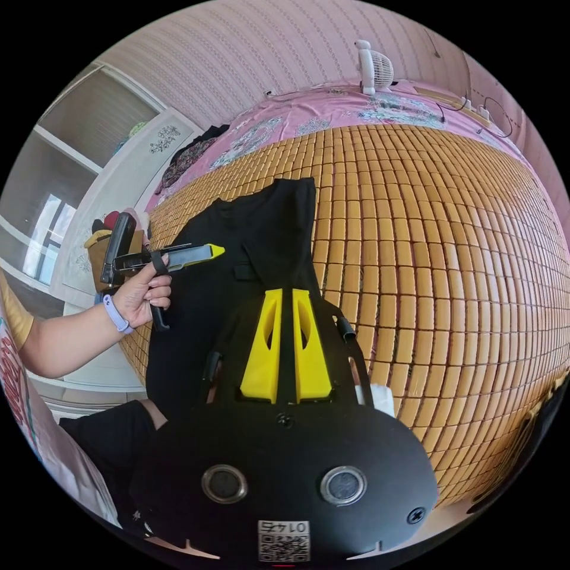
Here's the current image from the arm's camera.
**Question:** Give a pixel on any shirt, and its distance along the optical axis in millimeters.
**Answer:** (x=255, y=237), 295mm

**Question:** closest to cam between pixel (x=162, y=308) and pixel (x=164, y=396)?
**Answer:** pixel (x=162, y=308)

